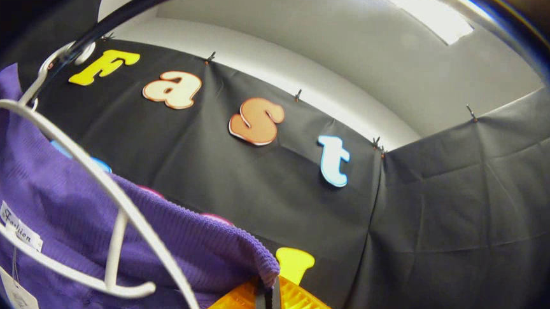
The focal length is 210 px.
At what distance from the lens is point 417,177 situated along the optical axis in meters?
0.826

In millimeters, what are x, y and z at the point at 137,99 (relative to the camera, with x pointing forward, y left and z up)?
(620, 506, 258)

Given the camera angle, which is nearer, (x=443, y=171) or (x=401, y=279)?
(x=401, y=279)

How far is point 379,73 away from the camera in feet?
5.250

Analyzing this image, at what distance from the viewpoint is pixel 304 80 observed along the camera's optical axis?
1.480 m

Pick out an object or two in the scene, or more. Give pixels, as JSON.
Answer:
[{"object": "purple garment", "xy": [49, 204]}, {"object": "white hanger", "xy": [119, 236]}]

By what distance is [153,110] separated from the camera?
63.1 centimetres

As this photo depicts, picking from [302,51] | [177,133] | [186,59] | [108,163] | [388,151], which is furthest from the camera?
[302,51]

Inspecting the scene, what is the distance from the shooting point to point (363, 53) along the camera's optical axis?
1479mm

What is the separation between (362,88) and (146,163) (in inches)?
78.10

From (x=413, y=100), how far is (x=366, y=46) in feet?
2.652

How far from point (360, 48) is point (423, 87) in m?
0.735

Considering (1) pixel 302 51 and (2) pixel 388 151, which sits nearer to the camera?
(2) pixel 388 151

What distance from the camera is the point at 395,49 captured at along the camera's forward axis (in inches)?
50.90

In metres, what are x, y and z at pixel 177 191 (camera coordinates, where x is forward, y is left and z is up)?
(0.556, 0.295, -0.118)

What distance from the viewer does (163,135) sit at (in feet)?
2.011

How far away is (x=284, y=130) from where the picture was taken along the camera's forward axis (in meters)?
0.844

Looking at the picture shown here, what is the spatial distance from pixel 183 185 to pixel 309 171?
47.5 cm
